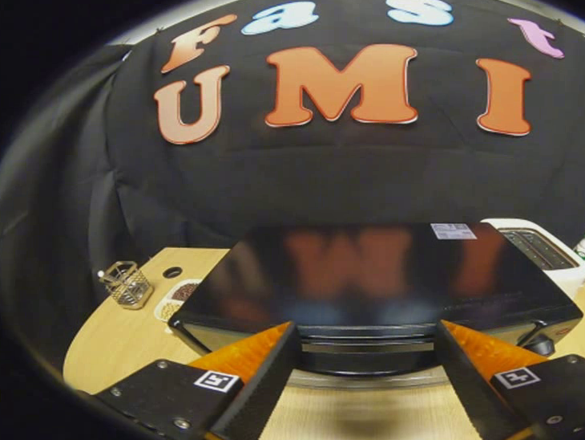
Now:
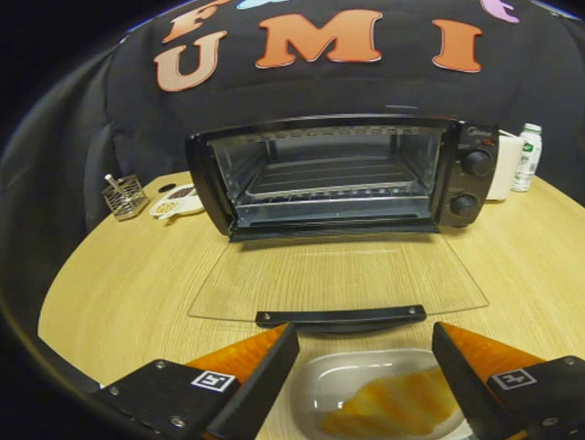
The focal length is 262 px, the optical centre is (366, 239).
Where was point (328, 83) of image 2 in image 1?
[354, 153]
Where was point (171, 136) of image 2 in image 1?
[180, 194]
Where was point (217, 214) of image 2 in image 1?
hidden
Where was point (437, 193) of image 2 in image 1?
hidden
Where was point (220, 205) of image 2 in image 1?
hidden
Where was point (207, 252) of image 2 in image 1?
hidden
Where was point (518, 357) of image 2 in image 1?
on the gripper
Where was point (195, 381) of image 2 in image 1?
on the gripper
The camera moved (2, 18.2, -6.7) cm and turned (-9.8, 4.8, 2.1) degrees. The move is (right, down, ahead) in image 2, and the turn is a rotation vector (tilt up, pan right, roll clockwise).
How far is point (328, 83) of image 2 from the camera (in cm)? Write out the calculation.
Same point in image 1: (354, 153)
Lens distortion: too large to triangulate
Depth by eye ~ 65.9 cm
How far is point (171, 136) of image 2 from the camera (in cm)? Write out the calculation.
Same point in image 1: (180, 194)
Lens distortion: too large to triangulate
Depth by eye ~ 71.4 cm
